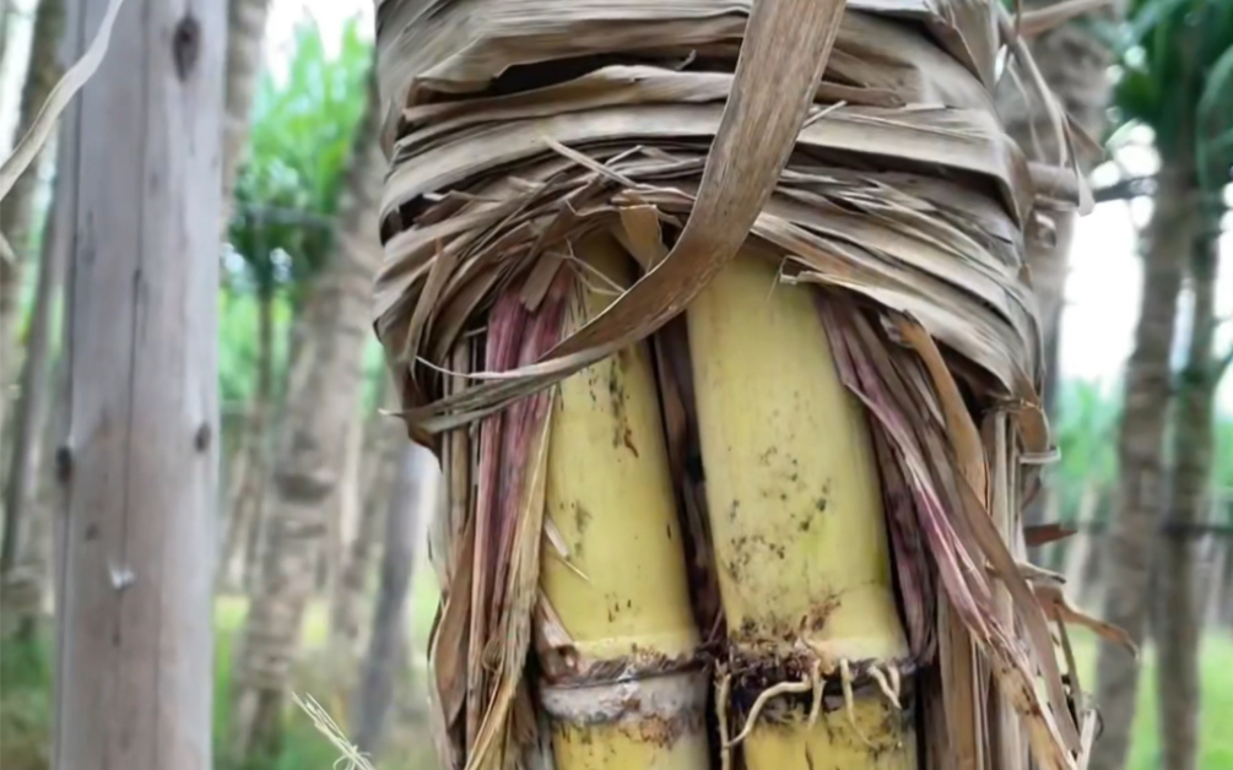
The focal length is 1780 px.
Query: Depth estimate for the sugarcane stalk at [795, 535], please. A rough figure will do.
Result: about 41 cm
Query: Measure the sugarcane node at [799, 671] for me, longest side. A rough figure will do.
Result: about 4 cm
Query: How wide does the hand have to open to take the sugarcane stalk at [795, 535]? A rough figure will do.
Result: about 4 cm
